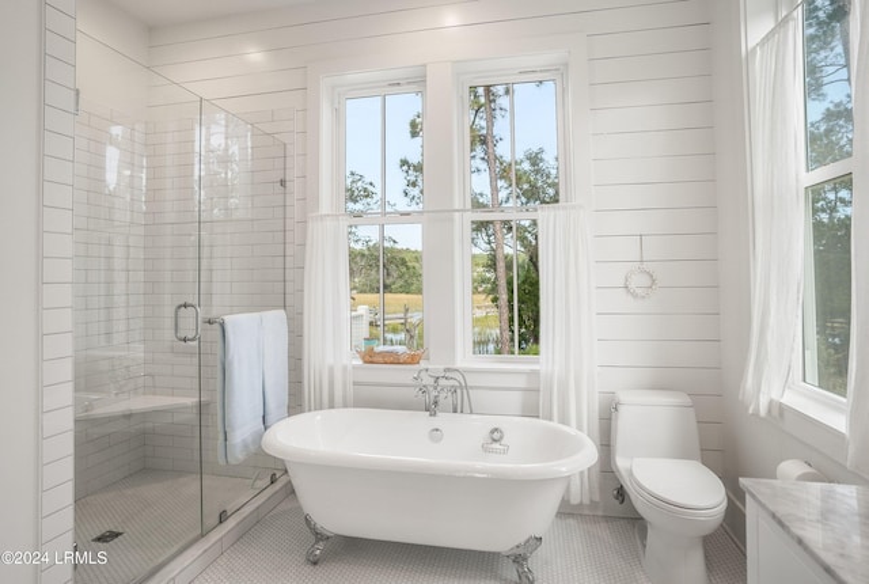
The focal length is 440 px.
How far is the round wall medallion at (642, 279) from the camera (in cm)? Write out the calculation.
Opposite edges: (640, 264), (640, 298)
True size ≈ 19.4 cm
Size in pixels = 298 − 264 = 34 px
Depth = focal length × true size / size in pixels = 440 × 19.4 / 34 = 251.1 cm
